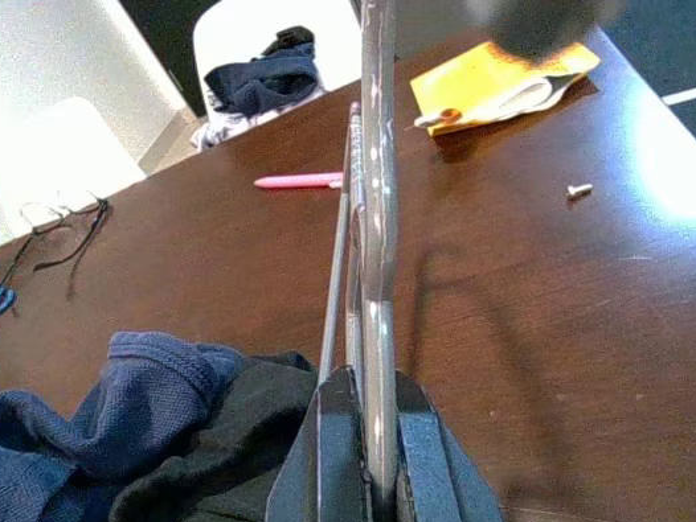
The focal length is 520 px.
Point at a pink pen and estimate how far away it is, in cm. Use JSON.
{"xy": [275, 184], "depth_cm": 50.0}
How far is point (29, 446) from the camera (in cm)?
20.2
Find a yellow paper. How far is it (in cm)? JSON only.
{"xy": [491, 85], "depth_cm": 42.5}
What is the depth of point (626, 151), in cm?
31.3
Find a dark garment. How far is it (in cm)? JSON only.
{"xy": [275, 79], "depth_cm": 86.0}
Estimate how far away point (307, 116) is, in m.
0.595
